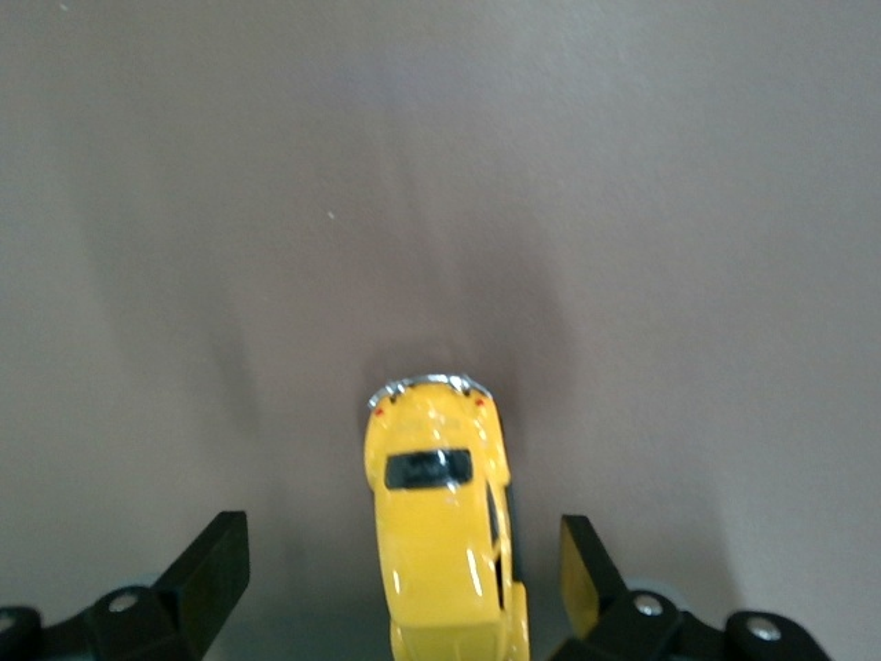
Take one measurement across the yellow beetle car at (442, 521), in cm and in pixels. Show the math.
True size ~ 4.1 cm
Edges: (377, 530), (508, 513)
Size in pixels = sqrt((508 - 377)**2 + (530 - 513)**2) = 132 px
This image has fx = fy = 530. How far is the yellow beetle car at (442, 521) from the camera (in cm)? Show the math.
Distance = focal length * true size / size in pixels = 530 * 4.1 / 132 = 16.5 cm
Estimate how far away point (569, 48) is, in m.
0.166
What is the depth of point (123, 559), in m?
0.203
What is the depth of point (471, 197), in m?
0.175
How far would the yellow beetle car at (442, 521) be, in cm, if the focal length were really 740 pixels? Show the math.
Distance = focal length * true size / size in pixels = 740 * 4.1 / 132 = 23.0 cm
